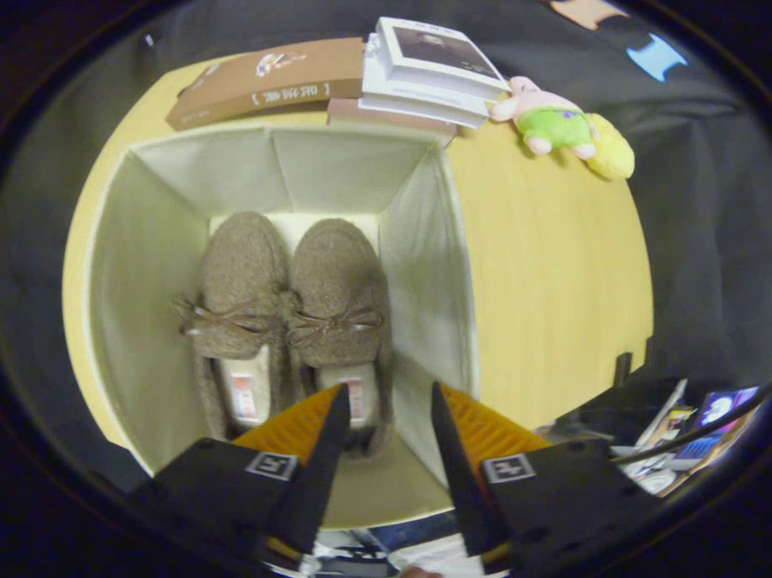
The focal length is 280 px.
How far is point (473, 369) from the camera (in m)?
0.125
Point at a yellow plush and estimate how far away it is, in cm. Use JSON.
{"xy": [613, 159], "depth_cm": 39.3}
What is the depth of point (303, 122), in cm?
28.9
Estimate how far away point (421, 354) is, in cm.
17.6
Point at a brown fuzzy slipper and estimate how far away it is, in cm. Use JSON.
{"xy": [340, 319], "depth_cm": 18.5}
